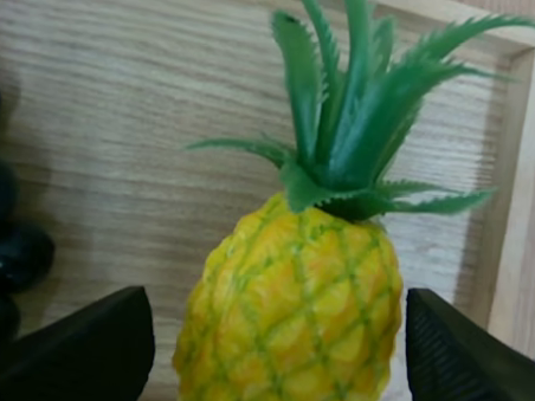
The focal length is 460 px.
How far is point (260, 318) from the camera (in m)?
0.10
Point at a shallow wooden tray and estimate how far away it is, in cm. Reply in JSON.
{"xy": [116, 18], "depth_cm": 14.9}
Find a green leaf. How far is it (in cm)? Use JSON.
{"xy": [292, 36], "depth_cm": 10.8}
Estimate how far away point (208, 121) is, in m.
0.15
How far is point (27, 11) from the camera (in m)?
0.14
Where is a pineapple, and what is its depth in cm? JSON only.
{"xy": [284, 351], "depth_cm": 10.2}
